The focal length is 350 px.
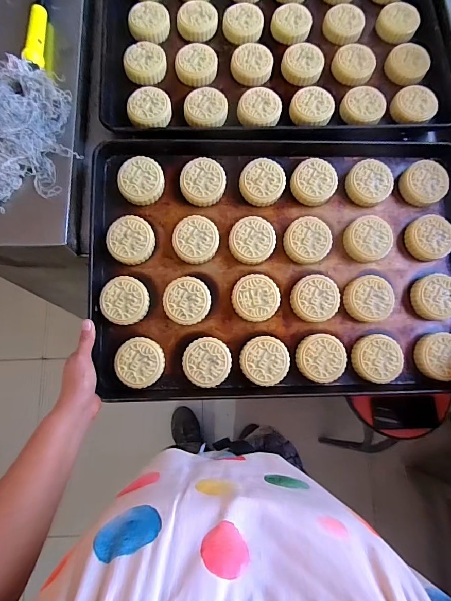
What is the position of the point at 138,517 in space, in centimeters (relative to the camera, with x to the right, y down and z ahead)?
(-6.6, 16.4, 26.4)

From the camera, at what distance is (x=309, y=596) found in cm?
23.0

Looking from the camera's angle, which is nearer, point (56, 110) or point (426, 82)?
point (56, 110)

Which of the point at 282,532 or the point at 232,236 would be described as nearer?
the point at 282,532

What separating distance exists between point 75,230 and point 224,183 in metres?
0.244

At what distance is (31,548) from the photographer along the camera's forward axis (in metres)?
0.346

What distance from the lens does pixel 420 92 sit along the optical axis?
0.597 m

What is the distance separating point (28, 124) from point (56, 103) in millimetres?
61

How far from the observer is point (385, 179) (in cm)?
56.0

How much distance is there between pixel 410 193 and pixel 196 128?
1.198 feet

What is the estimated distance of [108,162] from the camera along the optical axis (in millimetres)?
555

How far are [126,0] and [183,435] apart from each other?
118.7 centimetres

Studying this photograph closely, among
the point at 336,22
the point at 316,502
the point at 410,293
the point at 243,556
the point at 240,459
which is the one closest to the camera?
the point at 243,556

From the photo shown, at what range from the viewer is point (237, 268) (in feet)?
1.836

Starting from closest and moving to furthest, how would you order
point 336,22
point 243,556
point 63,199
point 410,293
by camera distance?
point 243,556 < point 63,199 < point 410,293 < point 336,22

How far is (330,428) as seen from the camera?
1336 mm

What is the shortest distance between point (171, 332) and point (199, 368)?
0.242 feet

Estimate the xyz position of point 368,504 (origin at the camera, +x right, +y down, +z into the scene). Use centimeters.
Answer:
(50.4, 72.1, 126.6)

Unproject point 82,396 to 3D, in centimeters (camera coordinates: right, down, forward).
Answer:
(-18.0, 12.0, 43.4)

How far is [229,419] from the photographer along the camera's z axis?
130.6 cm

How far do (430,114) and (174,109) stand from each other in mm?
430

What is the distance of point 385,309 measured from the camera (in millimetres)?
535

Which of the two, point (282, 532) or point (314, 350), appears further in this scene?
point (314, 350)
